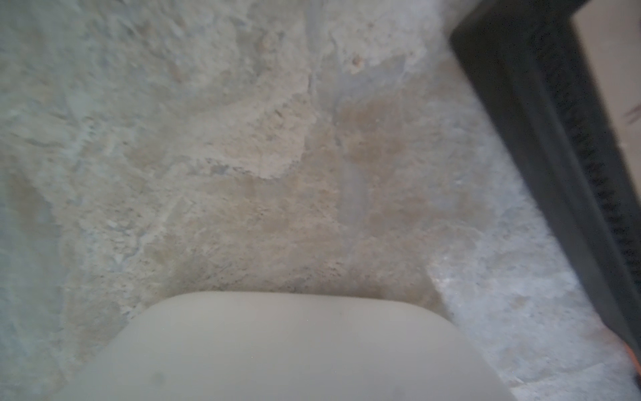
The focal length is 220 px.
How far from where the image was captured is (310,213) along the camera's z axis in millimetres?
77

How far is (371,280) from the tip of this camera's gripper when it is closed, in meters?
0.037

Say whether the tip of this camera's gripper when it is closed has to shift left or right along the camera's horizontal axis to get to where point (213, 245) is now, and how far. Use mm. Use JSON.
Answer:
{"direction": "left", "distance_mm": 35}

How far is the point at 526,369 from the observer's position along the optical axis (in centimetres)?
10.2

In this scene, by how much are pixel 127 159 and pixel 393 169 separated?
85 millimetres

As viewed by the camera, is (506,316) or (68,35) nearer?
(68,35)

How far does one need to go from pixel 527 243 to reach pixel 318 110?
0.275ft

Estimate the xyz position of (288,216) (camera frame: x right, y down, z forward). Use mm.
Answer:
(-7, 1, 77)

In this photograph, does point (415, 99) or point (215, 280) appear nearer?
point (415, 99)

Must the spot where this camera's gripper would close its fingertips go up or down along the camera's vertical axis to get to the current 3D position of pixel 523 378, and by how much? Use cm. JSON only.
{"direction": "down", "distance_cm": 2.1}

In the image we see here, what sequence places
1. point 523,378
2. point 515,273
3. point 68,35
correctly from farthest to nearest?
point 523,378 > point 515,273 > point 68,35

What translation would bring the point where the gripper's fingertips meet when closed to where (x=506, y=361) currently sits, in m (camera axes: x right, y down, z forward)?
(0.090, 0.012, 0.007)

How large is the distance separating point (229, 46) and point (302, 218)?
0.051 metres

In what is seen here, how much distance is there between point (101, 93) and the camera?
2.57 inches

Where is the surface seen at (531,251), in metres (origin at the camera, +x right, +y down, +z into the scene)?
(0.079, 0.012, 0.079)

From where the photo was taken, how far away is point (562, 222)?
0.067 m

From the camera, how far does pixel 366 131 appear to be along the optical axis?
6.7cm

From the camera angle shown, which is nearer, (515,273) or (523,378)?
(515,273)

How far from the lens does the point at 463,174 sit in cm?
7.0

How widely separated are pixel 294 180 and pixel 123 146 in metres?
0.055

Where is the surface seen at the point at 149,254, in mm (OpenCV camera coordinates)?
(-61, 14, 85)

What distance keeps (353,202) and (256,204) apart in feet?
0.108

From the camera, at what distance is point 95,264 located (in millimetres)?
87

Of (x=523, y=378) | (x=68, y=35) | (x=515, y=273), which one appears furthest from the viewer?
(x=523, y=378)

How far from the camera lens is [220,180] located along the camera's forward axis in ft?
0.242

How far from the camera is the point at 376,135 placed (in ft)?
0.220

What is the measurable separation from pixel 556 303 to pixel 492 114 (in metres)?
0.079
